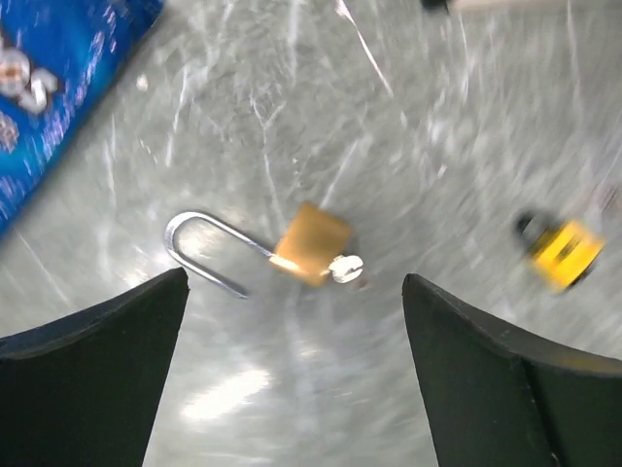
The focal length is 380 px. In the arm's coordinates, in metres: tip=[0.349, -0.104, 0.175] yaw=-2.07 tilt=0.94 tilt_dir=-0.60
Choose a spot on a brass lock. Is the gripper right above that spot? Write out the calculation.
Brass lock: pixel (309, 250)
Spot straight below the gripper: (277, 267)
Error right in the picture ≈ 0.025 m
Error up in the picture ≈ 0.013 m
Picture right, in the arm's axes = (cos(yaw), sin(yaw)) = (cos(-2.07), sin(-2.07)) = (-0.479, -0.878)
Picture up, in the arm's axes = (-sin(yaw), cos(yaw)) = (0.878, -0.479)
Move = error right × picture right + error up × picture up = 0.025 × (-0.479, -0.878) + 0.013 × (0.878, -0.479) = (-0.001, -0.028) m
Target = tip + move = (0.349, -0.104) + (-0.001, -0.028) = (0.348, -0.132) m
Length of the move = √((-0.001)² + (-0.028)²) = 0.028 m
Lined up (within 0.02 m)? 0.028 ≥ 0.02, so no
